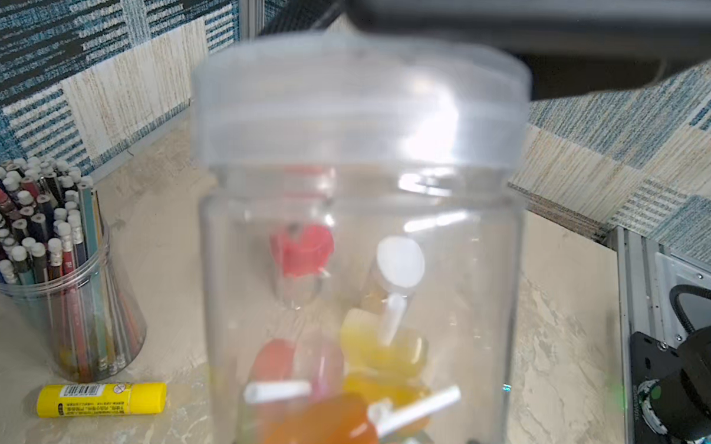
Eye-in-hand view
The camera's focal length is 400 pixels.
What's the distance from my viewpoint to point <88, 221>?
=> 10.7 in.
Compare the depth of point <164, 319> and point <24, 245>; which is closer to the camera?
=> Point <24, 245>.
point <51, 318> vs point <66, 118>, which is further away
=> Point <66, 118>.
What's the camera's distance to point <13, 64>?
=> 16.8 in.
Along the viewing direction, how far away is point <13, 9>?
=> 16.1 in.
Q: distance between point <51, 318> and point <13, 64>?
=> 11.6 in.
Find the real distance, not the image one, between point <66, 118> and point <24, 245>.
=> 13.0 in.
